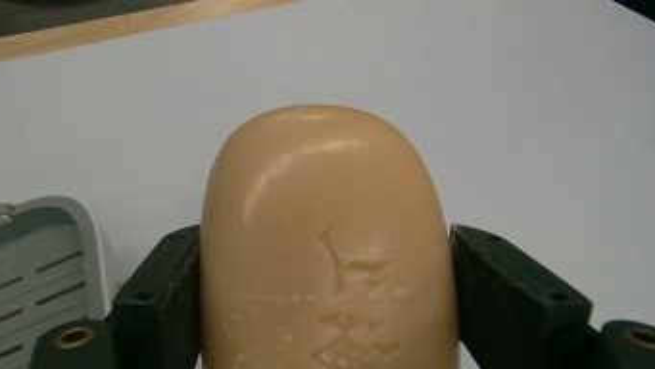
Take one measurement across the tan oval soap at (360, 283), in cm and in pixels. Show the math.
Actual size ≈ 5.3 cm
Edges: (202, 283), (452, 283)
Size in the image = 452 − 202 = 250 px
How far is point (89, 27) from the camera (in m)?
0.379
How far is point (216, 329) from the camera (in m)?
0.083
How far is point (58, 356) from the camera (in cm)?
6.2
